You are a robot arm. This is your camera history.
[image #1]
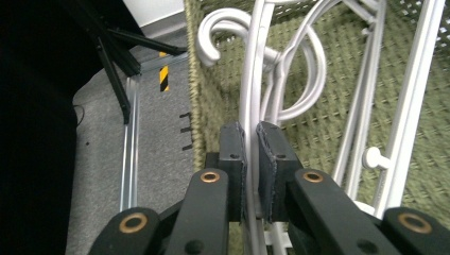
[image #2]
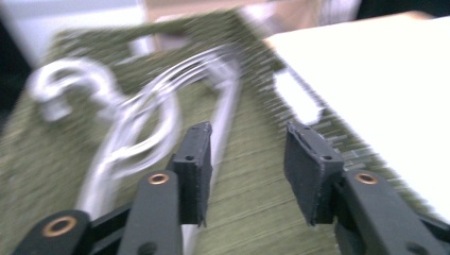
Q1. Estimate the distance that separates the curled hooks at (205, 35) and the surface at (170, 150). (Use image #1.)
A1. 0.845 m

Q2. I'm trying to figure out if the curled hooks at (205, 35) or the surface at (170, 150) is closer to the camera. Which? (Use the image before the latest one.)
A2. The curled hooks at (205, 35)

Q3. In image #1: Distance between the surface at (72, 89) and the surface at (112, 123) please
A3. 0.270 m

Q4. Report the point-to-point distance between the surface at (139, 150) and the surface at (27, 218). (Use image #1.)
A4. 0.446 m

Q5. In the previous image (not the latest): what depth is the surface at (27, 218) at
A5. 0.798 m

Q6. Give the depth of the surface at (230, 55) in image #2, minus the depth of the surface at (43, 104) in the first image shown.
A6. -0.609 m

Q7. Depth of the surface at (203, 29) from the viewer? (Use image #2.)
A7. 0.357 m

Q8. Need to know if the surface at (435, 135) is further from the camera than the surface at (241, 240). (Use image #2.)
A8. Yes

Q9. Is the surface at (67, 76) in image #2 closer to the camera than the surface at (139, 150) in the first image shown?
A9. Yes

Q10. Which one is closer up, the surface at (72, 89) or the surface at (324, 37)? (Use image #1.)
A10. The surface at (324, 37)

